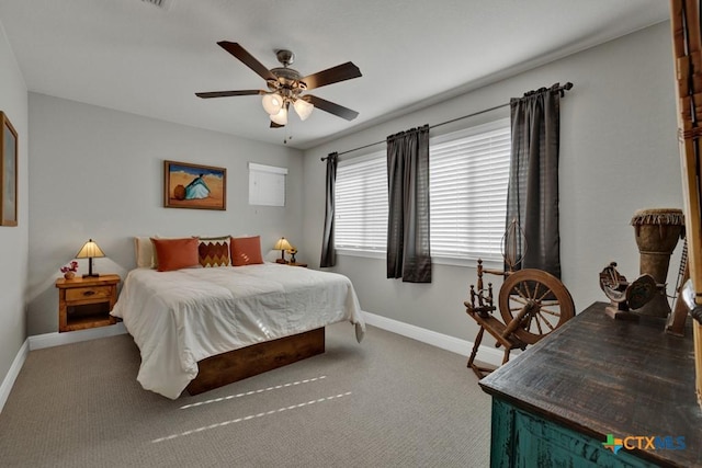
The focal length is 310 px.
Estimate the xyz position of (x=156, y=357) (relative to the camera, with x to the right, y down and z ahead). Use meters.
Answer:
(-1.27, 0.81, 2.05)

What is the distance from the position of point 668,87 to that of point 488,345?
2.30m

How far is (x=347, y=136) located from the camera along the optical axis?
452 centimetres

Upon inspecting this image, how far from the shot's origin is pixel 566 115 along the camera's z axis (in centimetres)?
246

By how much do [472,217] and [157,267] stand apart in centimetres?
354

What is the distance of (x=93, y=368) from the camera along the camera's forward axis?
2.69 metres

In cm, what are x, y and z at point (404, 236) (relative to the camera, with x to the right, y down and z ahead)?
(60, 2, 353)

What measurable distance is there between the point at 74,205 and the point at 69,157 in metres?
0.52

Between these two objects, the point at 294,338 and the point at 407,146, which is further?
the point at 407,146

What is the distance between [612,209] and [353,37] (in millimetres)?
2229

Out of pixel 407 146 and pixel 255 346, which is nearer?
pixel 255 346

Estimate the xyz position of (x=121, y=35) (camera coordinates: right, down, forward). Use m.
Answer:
(-1.66, -1.43, 2.26)

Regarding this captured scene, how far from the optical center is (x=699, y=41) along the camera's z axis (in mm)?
433

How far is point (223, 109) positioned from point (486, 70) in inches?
109

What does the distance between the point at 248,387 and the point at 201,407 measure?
35cm

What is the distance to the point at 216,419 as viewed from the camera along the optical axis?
2.00m

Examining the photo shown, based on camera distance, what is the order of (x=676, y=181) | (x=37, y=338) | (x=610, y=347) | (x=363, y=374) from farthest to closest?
1. (x=37, y=338)
2. (x=363, y=374)
3. (x=676, y=181)
4. (x=610, y=347)

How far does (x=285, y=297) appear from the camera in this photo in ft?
8.70

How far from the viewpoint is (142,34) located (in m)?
2.25

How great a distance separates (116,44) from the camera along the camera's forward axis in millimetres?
2367

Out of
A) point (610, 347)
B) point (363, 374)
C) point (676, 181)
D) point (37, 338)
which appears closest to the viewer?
point (610, 347)

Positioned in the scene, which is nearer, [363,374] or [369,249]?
[363,374]

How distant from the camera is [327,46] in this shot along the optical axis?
238 centimetres
